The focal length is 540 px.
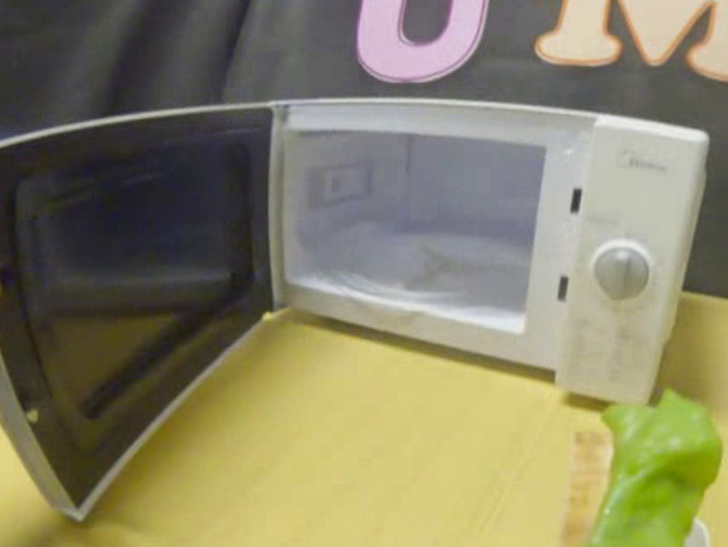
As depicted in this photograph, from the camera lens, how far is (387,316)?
527 millimetres

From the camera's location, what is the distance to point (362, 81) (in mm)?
859

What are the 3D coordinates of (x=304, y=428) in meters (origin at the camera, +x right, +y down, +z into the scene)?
(-0.054, 0.130, 0.402)

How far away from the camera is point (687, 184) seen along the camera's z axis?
11.98 inches

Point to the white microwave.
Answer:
(491, 233)

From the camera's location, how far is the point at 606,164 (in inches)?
13.15

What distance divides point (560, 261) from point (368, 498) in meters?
0.26

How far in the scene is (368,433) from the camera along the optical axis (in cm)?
39.0

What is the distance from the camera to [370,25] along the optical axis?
825 mm

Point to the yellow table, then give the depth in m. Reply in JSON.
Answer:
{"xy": [359, 471], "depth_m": 0.348}

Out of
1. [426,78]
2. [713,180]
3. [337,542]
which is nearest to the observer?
[337,542]

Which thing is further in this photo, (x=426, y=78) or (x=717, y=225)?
(x=426, y=78)

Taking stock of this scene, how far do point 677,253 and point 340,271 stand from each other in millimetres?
347

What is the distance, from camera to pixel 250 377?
0.48m

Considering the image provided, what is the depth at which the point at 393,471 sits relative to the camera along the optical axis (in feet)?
1.13

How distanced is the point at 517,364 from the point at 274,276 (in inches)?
10.88

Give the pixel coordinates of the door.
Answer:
(113, 281)

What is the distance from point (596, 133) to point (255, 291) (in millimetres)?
374

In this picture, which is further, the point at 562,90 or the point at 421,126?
the point at 562,90

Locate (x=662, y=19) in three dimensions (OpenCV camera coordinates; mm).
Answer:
(336, -406, 554)
